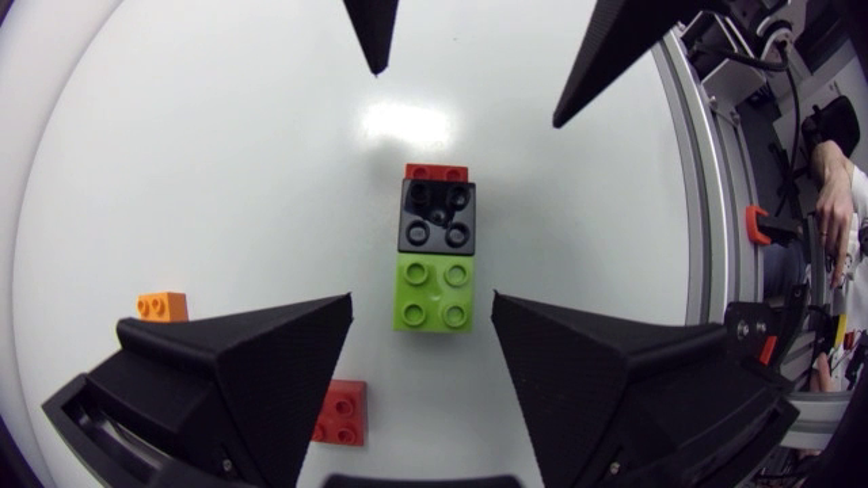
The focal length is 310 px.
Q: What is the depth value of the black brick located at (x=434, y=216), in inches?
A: 5.0 inches
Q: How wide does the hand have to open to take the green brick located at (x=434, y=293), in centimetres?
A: 3.1 centimetres
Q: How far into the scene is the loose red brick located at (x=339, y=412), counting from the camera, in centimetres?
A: 12.2 centimetres
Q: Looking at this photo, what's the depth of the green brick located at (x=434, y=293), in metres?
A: 0.119 metres
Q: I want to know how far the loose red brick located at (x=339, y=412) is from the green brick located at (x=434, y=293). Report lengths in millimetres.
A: 76 millimetres
